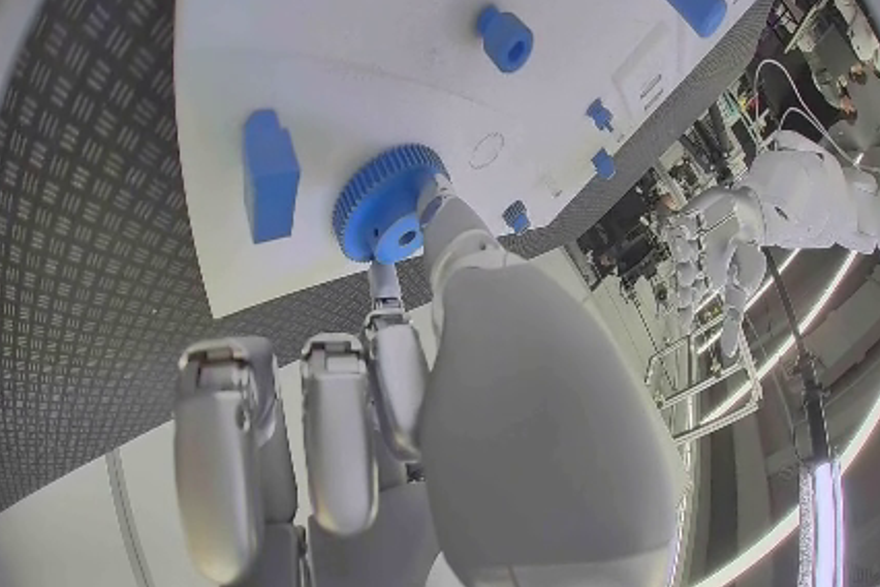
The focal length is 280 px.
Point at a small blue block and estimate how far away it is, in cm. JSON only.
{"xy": [271, 172], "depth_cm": 5.8}
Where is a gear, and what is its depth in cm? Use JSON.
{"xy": [387, 205], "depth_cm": 12.3}
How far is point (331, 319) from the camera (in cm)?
23.2
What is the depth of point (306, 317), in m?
0.202
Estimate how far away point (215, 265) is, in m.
0.099
